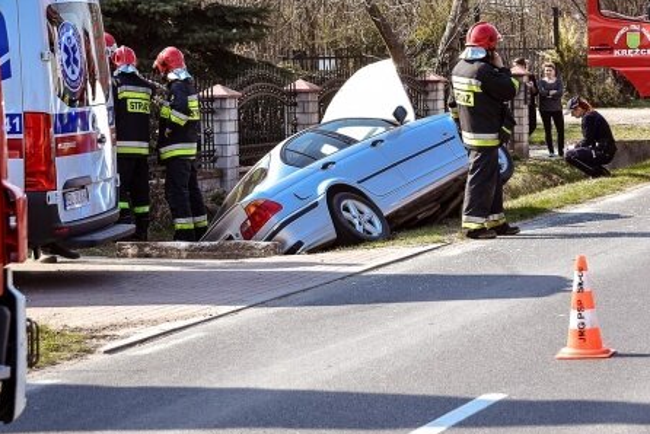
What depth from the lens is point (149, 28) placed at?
23.9 metres

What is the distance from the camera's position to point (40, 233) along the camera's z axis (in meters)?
12.8

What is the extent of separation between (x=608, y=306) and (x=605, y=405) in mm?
3335

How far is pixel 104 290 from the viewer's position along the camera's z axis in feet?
44.3

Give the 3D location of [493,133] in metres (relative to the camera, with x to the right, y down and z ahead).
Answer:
(1.71, -0.85, 15.91)

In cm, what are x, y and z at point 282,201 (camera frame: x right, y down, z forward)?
(-46, -16, 1670)

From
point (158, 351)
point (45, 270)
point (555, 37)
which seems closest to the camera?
point (158, 351)

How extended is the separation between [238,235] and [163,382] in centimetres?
797

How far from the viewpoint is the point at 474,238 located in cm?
1609

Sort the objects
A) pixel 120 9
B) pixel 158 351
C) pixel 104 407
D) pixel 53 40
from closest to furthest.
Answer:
pixel 104 407 → pixel 158 351 → pixel 53 40 → pixel 120 9

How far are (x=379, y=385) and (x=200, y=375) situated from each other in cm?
122

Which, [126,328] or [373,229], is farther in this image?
[373,229]

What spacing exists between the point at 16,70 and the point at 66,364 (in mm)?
3455

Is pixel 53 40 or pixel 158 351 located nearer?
pixel 158 351

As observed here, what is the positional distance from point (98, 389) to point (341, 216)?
787 centimetres

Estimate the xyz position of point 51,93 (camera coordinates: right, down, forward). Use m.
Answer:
(-2.21, -0.99, 12.71)

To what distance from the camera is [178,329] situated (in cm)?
1116

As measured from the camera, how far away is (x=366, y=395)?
27.3ft

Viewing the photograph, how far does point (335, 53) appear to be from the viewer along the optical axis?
32170 mm

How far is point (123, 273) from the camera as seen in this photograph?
1481 cm

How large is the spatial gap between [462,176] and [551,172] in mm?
6287

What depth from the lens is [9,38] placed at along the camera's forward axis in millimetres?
12547

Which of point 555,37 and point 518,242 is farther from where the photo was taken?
point 555,37
